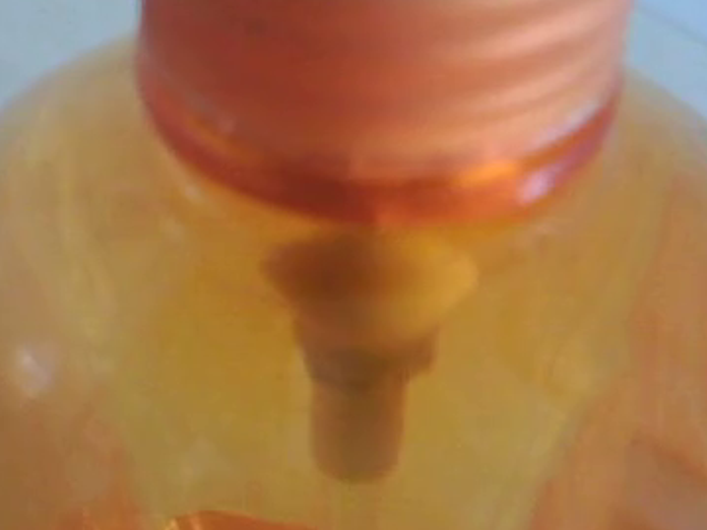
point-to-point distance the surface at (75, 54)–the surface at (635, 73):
27.9 centimeters
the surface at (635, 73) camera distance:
48.7 centimeters
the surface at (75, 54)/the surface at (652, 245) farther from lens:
the surface at (652, 245)
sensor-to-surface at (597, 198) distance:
41.6 centimeters
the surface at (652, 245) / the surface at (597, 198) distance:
3.1 centimeters
